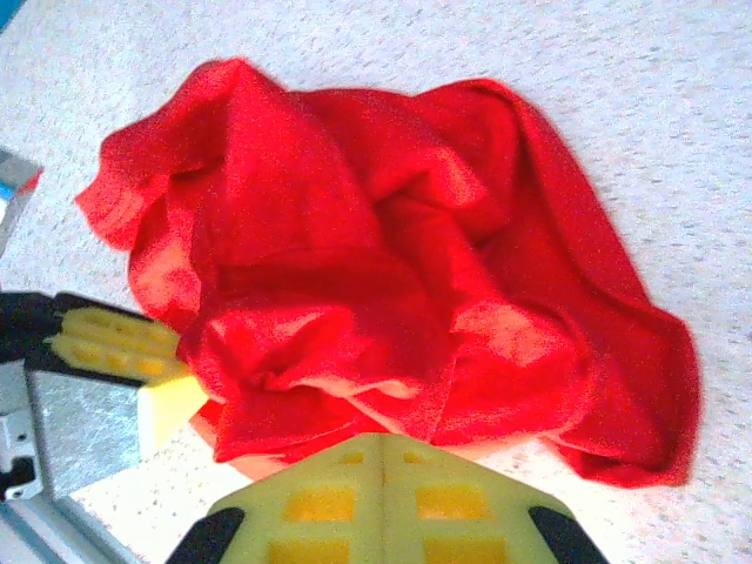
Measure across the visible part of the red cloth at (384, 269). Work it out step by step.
Physical size ≈ 32.8 cm
Edge pixels: (131, 253), (642, 286)
Apparent size = √((642 − 131)² + (286 − 253)²) = 512 px
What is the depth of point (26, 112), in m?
0.440
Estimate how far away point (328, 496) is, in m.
0.072
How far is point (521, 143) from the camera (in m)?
0.269
